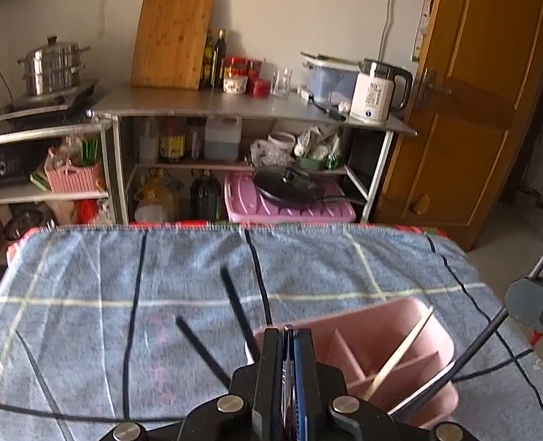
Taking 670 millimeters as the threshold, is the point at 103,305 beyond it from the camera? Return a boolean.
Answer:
False
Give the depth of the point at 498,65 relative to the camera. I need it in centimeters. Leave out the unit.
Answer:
116.4
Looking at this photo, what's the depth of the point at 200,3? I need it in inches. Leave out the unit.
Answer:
45.9
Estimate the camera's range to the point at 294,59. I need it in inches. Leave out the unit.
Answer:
55.6
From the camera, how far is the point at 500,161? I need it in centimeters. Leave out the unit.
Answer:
148.5
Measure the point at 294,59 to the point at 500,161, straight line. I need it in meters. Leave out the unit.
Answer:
1.200
